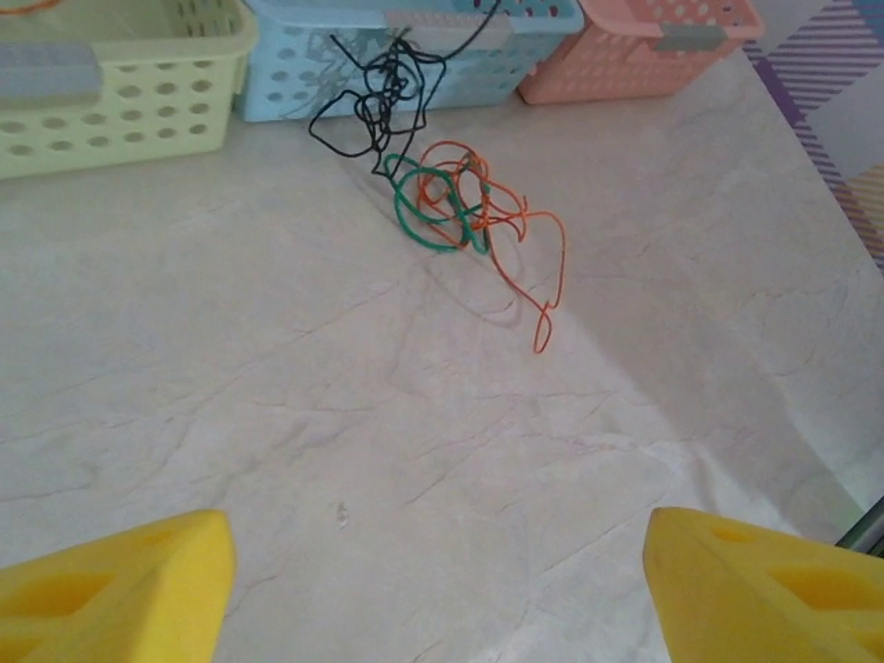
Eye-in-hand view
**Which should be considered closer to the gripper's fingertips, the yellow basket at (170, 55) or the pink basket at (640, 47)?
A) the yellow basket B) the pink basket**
A

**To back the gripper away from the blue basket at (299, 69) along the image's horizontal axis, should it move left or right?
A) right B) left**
A

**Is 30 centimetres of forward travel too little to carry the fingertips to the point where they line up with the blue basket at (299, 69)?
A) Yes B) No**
B

